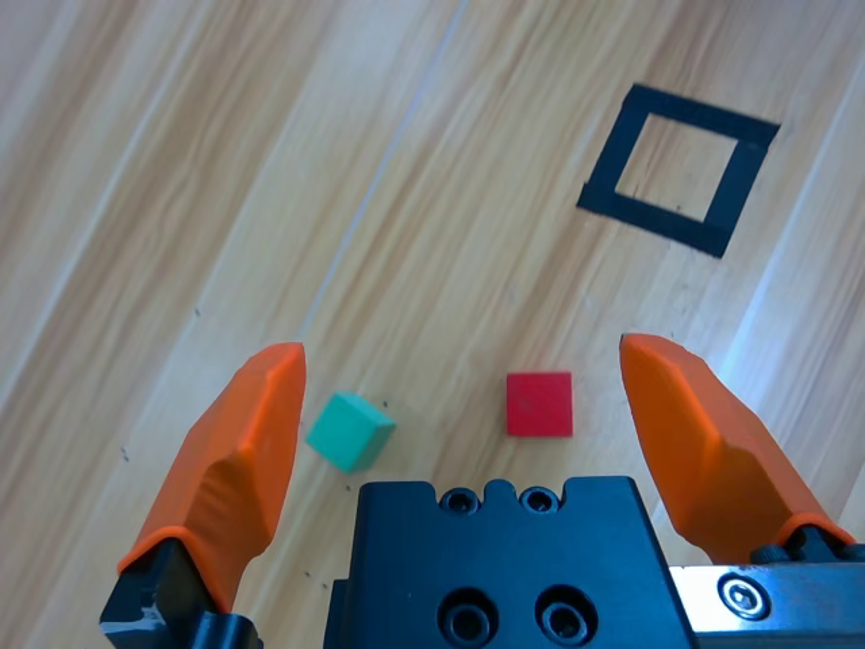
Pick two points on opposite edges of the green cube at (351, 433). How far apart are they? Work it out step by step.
Actual size ≈ 5.0 cm
Edges: (322, 414), (379, 452)
Apparent size = √((379 − 322)² + (452 − 414)²) = 69 px
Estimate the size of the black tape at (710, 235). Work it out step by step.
Actual size ≈ 10.1 cm
Edges: (607, 140), (749, 191)
Apparent size = √((749 − 607)² + (191 − 140)²) = 151 px
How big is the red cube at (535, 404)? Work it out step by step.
Actual size ≈ 3.8 cm
Edges: (507, 404), (571, 404)
Apparent size = 571 − 507 = 64 px
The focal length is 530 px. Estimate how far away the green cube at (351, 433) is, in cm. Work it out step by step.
Distance = focal length × actual size ÷ apparent size = 530 × 5.0 ÷ 69 = 38.4 cm
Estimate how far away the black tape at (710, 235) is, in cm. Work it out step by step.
Distance = focal length × actual size ÷ apparent size = 530 × 10.1 ÷ 151 = 35.5 cm
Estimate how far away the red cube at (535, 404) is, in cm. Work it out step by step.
Distance = focal length × actual size ÷ apparent size = 530 × 3.8 ÷ 64 = 31.5 cm
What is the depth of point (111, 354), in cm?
46.4
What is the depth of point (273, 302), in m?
0.43
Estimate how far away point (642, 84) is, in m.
0.38
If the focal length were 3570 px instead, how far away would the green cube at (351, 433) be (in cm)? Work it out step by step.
Distance = focal length × actual size ÷ apparent size = 3570 × 5.0 ÷ 69 = 258.7 cm
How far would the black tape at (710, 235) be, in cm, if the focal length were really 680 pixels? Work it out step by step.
Distance = focal length × actual size ÷ apparent size = 680 × 10.1 ÷ 151 = 45.5 cm
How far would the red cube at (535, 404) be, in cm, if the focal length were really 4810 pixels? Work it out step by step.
Distance = focal length × actual size ÷ apparent size = 4810 × 3.8 ÷ 64 = 285.6 cm
